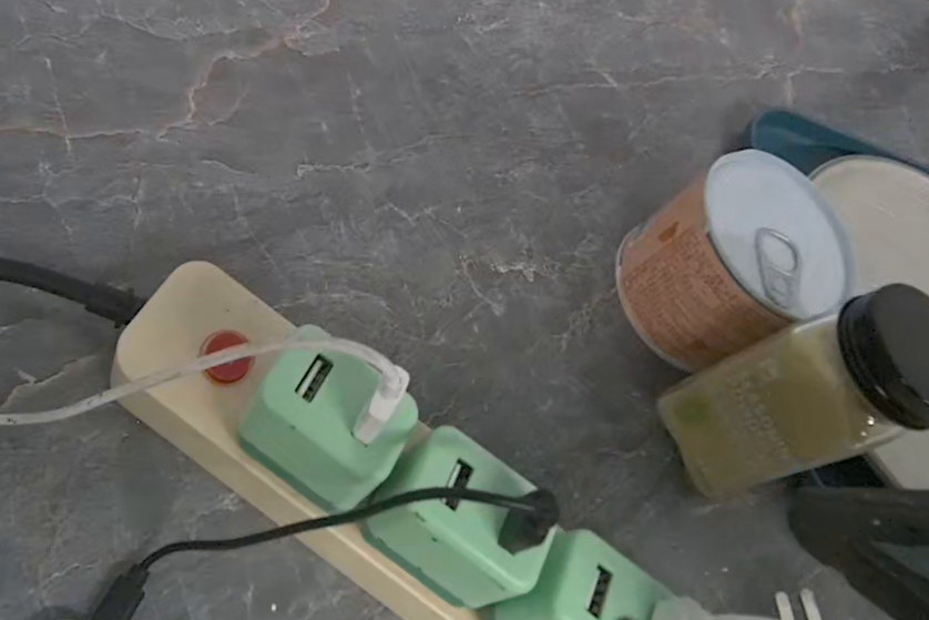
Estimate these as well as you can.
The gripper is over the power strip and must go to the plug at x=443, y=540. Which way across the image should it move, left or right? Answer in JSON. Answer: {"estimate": "right"}
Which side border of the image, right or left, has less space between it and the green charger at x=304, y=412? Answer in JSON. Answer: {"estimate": "left"}
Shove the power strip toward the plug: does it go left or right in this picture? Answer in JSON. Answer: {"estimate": "right"}
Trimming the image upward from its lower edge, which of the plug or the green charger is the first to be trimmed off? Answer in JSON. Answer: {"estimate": "the plug"}
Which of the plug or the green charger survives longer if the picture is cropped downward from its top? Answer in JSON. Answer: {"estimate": "the plug"}
